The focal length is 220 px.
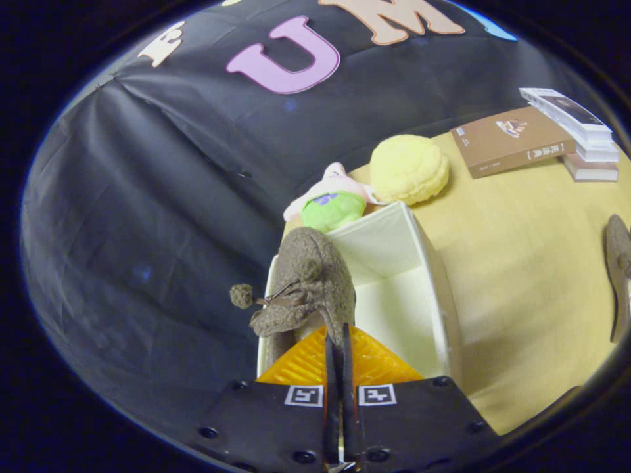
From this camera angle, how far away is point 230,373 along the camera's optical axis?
1.791 feet

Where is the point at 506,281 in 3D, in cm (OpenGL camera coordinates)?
(26.9, -7.2, -21.1)

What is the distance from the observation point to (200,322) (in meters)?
0.578

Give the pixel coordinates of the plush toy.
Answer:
(330, 202)

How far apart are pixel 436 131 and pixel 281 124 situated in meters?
0.496

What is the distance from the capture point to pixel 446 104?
434 mm

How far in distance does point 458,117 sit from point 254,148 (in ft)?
2.255

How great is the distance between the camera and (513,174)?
257 mm

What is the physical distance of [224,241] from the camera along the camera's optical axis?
2.350 feet

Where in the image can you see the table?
[526, 263]

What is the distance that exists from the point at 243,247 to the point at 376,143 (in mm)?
616

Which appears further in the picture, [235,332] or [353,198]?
[235,332]

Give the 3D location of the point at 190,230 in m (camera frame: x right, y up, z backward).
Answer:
(-0.416, 0.028, -0.634)

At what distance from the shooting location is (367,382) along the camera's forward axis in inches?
2.90

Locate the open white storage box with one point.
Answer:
(434, 276)

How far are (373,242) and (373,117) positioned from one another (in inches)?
20.93

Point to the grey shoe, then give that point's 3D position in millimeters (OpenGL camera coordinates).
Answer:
(307,279), at (-6, -34, -145)

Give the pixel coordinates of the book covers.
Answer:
(510, 139)

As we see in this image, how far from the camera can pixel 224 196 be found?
2.354 feet

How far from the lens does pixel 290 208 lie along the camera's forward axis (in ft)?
1.616

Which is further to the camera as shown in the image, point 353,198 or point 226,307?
point 226,307

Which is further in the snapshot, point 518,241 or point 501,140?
point 501,140
